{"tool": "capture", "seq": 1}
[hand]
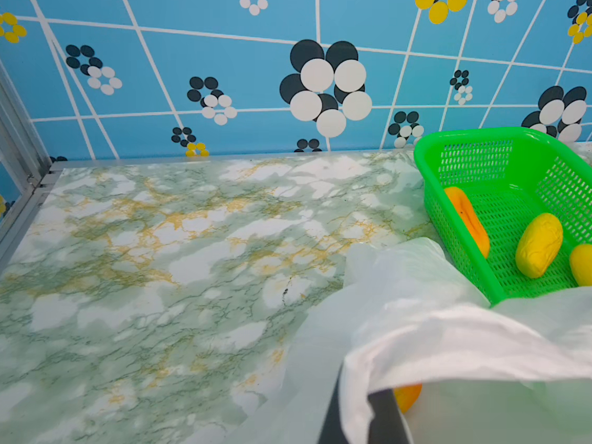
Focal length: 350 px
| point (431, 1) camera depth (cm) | 48.5 |
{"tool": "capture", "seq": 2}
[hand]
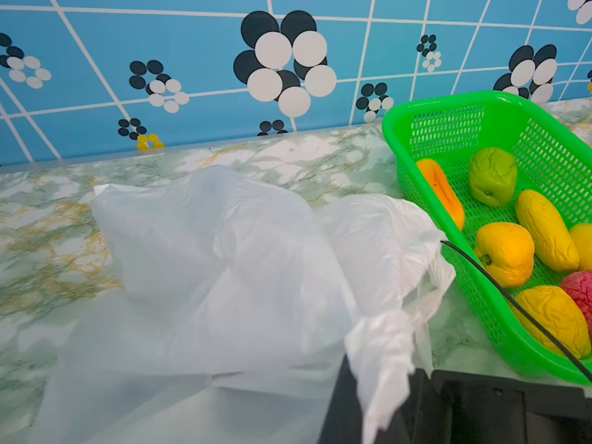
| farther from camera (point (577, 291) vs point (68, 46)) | point (68, 46) |
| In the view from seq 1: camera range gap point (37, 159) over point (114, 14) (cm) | 12.7 |
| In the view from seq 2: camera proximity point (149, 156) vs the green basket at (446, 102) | green basket at (446, 102) |
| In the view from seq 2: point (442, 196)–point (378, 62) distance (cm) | 26.5 |
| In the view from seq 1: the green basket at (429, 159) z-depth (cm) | 50.3 |
